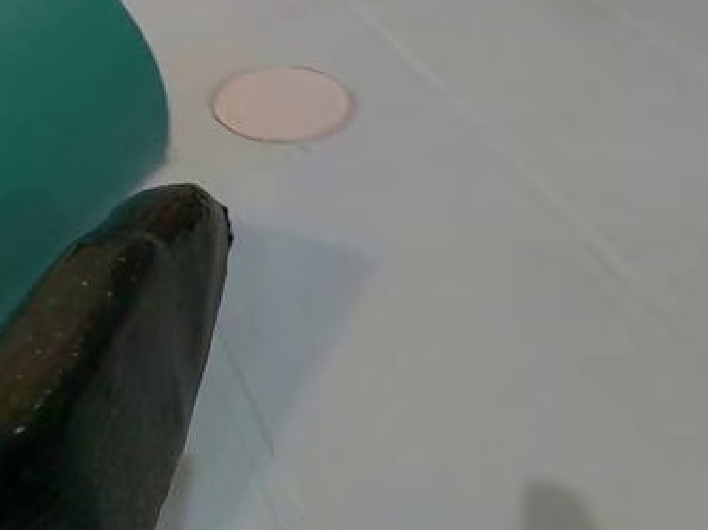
> Tell me the distance from the viewpoint to the spot at (707, 183). Reply in plain English.
23.8 centimetres.
> Tell me the distance from the viewpoint to the spot at (612, 48). Reply in plain English.
30.1 centimetres.
> Tell me the distance from the viewpoint to the spot at (571, 74). Reply in plain English.
28.1 centimetres.
> Tell me the distance from the viewpoint to the spot at (539, 240). Reply in plain English.
21.3 centimetres.
> Tell me the distance from the viewpoint to the spot at (548, 463). Reply in plain English.
16.4 centimetres.
> Tell me the distance from the viewpoint to the spot at (471, 142). Reply in plain English.
24.5 centimetres.
> Depth estimate for the spot at (429, 493), please. Reply in plain English.
Approximately 15.7 centimetres.
